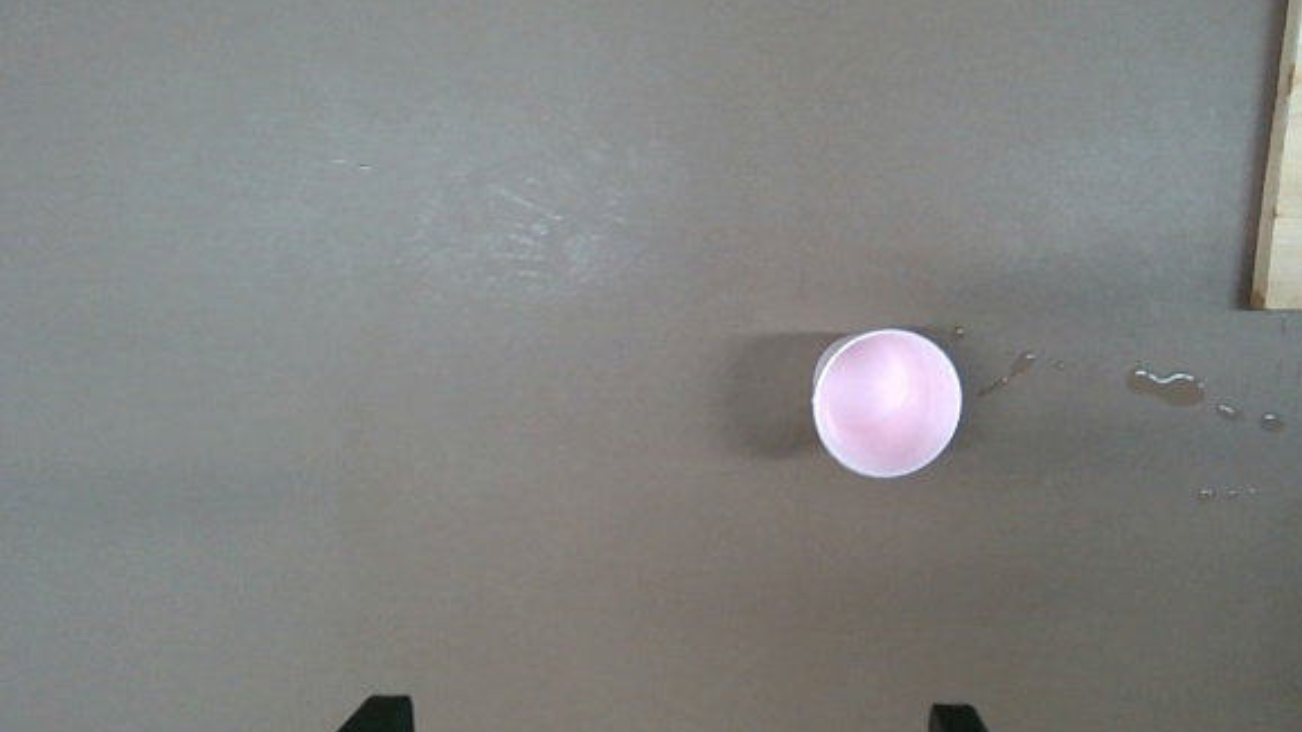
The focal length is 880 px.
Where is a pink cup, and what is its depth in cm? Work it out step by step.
Location: (888, 388)
Edges: (887, 329), (887, 476)
Size in pixels = 476 - 329 = 147 px
True size ≈ 8.7 cm
Depth = focal length × true size / size in pixels = 880 × 8.7 / 147 = 52.1 cm
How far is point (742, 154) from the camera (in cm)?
50.0
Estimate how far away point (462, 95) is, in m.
0.49
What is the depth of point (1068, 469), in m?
0.54
